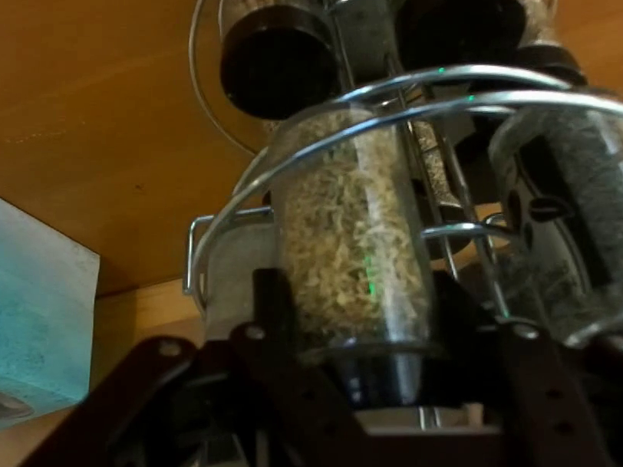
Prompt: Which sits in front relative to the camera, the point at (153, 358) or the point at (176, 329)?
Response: The point at (153, 358)

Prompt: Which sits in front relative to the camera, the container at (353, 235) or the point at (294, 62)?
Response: The container at (353, 235)

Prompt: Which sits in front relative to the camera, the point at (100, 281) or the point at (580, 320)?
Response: The point at (580, 320)

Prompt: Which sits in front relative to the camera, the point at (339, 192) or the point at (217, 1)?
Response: The point at (339, 192)

